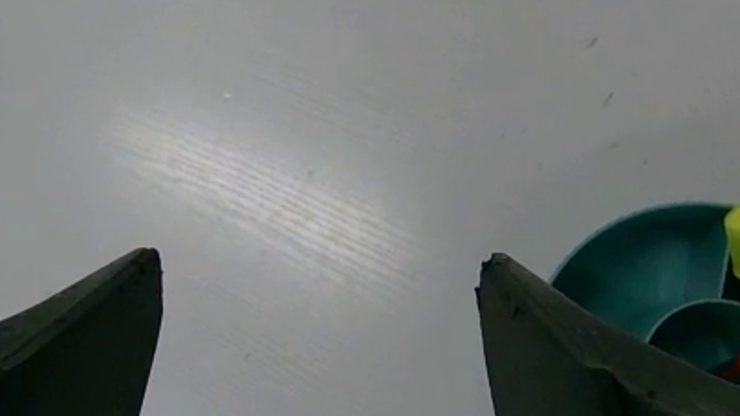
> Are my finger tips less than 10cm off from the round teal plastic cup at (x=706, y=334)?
nope
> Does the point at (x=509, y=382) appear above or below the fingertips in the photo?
below
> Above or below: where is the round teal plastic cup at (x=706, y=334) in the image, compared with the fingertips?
below
